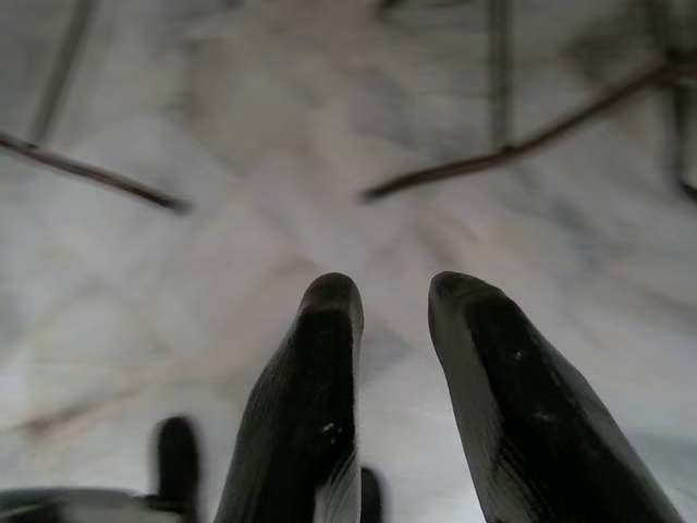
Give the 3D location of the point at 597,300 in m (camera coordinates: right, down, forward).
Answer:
(0.457, 0.078, 0.793)

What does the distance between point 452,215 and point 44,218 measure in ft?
2.52

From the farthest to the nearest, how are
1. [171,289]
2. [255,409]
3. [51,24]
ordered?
[51,24]
[171,289]
[255,409]

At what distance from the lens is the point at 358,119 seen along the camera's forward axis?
2.756ft

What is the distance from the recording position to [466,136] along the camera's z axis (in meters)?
0.82

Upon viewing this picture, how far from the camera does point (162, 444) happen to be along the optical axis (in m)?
0.54

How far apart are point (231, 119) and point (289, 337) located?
0.86 m

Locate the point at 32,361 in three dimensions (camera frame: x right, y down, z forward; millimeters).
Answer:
(-551, 182, 768)

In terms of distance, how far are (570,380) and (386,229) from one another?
2.417 feet

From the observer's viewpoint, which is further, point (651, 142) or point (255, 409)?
point (651, 142)

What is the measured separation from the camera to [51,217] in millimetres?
832

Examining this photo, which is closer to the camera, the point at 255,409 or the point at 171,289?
the point at 255,409

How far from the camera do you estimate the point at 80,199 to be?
2.740ft

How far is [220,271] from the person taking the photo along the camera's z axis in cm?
79.4

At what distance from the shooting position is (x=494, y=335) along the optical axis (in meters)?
0.07

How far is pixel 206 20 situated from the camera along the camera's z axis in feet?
3.03

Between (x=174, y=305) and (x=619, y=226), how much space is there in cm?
83.0

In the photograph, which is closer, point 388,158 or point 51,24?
point 388,158

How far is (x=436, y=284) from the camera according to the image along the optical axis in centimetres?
9.5

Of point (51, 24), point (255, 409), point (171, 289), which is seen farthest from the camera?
point (51, 24)

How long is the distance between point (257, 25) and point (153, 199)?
43.5cm

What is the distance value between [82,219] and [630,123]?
3.471ft

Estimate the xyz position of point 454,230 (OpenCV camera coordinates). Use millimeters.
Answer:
(196, -48, 793)
